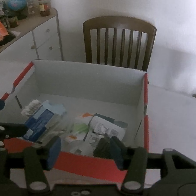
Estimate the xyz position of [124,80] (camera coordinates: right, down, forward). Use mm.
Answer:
(61, -41, 364)

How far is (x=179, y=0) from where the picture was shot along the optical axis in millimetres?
747

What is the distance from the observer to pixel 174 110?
0.406m

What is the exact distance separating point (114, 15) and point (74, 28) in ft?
1.094

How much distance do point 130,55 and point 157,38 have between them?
0.744ft

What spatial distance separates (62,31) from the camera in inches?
44.71

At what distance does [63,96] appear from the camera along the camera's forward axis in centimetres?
43.9

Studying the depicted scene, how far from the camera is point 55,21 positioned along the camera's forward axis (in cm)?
103.8

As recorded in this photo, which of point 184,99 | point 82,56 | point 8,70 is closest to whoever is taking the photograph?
point 184,99

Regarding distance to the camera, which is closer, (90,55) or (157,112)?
(157,112)

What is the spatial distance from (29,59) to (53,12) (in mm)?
434

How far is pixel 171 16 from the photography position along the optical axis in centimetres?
84.1

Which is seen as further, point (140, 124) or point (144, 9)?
point (144, 9)

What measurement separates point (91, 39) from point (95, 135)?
2.791 ft

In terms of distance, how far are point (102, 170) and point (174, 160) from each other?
0.177 metres

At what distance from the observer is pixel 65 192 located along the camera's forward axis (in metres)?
0.052

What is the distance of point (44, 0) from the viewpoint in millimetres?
899

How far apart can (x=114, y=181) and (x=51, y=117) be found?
0.169m

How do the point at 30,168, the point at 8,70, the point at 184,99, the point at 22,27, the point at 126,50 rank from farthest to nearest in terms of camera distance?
1. the point at 126,50
2. the point at 22,27
3. the point at 8,70
4. the point at 184,99
5. the point at 30,168

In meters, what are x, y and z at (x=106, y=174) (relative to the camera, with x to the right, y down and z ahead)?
(0.017, 0.129, 0.247)

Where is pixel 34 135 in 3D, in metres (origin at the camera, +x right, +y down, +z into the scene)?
(-0.114, 0.067, 0.269)

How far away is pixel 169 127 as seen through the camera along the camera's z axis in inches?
14.44

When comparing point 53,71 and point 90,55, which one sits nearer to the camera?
point 53,71
